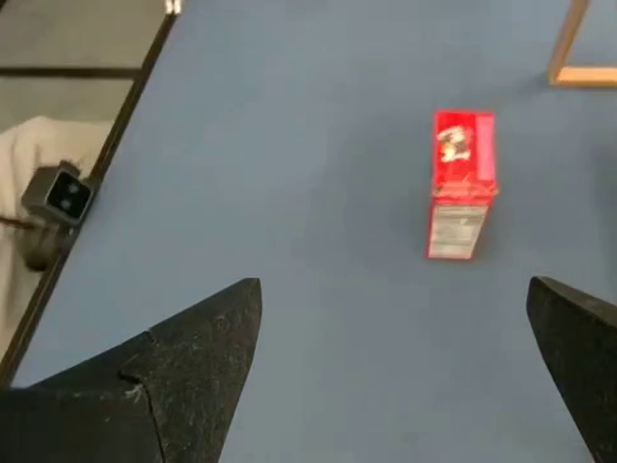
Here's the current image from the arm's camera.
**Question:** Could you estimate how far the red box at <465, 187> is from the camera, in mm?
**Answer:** approximately 272 mm

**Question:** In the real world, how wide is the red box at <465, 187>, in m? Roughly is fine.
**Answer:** approximately 0.04 m

